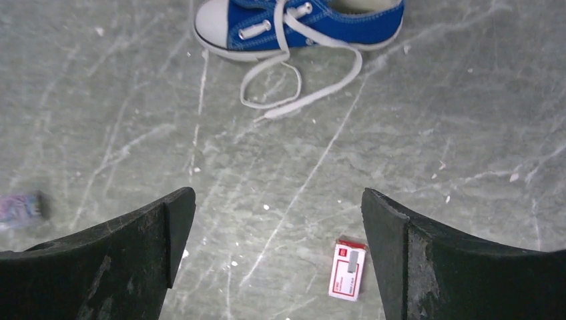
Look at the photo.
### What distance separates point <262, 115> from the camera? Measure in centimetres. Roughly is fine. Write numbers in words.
thirty-nine centimetres

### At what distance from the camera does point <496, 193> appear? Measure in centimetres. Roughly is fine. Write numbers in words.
thirty-four centimetres

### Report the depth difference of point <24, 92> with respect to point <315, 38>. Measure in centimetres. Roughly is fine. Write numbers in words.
fifteen centimetres

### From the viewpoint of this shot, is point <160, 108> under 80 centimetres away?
yes

